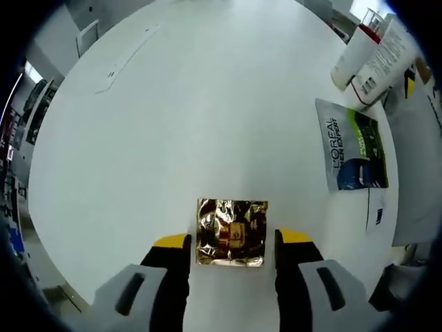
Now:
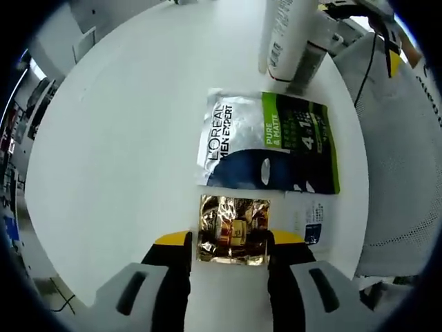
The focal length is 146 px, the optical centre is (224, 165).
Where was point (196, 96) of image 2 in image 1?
[305, 103]
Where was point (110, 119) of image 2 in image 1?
[191, 112]
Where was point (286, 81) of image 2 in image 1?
[366, 104]
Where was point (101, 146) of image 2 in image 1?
[187, 150]
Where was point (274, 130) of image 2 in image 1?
[362, 143]
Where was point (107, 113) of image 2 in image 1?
[179, 103]
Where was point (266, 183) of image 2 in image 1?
[363, 183]
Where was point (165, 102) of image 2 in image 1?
[277, 103]
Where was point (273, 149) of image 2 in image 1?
[363, 158]
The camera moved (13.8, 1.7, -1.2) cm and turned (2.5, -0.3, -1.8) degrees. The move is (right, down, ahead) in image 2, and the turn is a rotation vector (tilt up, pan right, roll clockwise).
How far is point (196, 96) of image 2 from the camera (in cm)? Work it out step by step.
Same point in image 1: (305, 103)
Lens distortion: too large to triangulate
Estimated depth ≈ 16.3 cm
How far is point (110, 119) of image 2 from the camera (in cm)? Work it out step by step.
Same point in image 1: (191, 112)
Lens distortion: too large to triangulate
Estimated depth ≈ 16.2 cm
